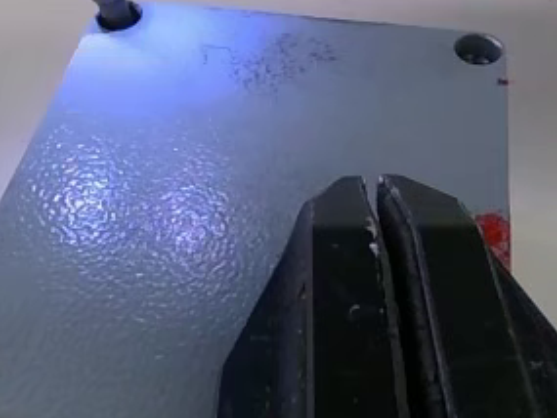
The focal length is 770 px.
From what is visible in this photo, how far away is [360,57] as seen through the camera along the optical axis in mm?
128

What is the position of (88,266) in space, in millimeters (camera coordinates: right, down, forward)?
(-26, 8, 106)

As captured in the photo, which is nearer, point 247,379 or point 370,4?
point 247,379

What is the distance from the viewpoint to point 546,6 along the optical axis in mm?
213

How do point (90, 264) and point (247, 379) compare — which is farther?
point (90, 264)

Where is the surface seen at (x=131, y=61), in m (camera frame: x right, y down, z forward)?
(-0.024, -0.025, 0.128)

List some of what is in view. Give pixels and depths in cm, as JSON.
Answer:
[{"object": "lid", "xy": [241, 182], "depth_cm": 11.4}]

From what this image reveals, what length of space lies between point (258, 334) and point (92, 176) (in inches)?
2.07

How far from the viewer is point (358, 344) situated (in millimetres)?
66

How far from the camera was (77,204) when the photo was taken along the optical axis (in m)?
0.112

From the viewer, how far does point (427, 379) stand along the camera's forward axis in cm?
6.5

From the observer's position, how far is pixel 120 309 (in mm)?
102

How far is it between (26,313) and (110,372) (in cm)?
1.4

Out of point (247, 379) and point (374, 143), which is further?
point (374, 143)

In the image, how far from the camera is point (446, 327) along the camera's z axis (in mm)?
67

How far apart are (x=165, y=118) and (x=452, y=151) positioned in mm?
45

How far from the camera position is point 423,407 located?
0.064 m
